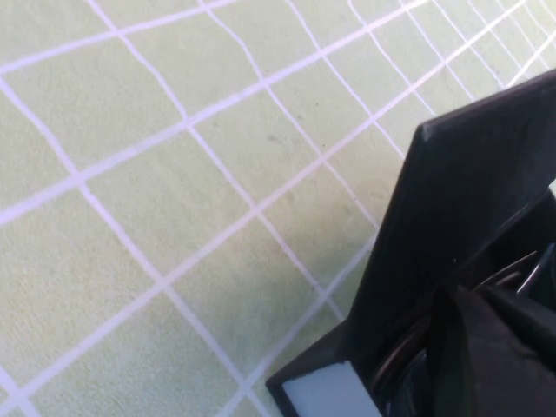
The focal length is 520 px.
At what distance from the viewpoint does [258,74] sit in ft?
0.721

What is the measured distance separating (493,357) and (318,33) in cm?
20.9

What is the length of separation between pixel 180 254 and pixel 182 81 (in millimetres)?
69

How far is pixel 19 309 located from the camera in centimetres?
13.3

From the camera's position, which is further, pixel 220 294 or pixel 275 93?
pixel 275 93

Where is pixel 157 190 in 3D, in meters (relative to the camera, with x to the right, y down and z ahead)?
(-0.038, -0.008, 0.169)

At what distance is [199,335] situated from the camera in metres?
0.156

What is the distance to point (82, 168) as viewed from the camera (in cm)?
15.8

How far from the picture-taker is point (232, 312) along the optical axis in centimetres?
16.6

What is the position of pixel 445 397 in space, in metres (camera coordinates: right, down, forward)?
(0.034, 0.036, 0.105)

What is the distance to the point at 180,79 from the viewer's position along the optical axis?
0.637 feet

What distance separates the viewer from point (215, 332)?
0.159 meters

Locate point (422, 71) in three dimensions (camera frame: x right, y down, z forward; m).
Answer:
(0.083, -0.081, 0.298)

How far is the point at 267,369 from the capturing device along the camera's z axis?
0.164 metres

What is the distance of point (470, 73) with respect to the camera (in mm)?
330

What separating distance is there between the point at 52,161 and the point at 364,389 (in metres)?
0.108

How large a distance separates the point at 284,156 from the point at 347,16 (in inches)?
4.47

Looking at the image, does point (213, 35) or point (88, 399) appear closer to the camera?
point (88, 399)

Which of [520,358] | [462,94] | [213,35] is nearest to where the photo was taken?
[520,358]

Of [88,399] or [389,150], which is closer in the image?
[88,399]

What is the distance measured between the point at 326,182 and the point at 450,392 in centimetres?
12.4

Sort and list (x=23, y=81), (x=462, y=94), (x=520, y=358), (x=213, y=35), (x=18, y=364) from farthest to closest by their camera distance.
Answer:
(x=462, y=94) > (x=213, y=35) > (x=23, y=81) > (x=18, y=364) > (x=520, y=358)

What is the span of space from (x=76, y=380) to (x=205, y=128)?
0.097m
